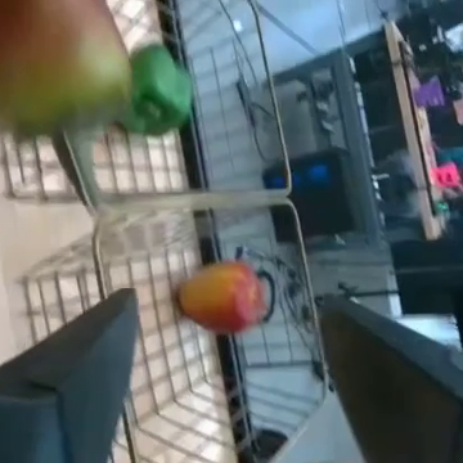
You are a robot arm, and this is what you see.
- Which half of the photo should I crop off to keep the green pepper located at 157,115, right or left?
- right
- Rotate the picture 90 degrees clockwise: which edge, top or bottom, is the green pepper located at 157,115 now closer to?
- top
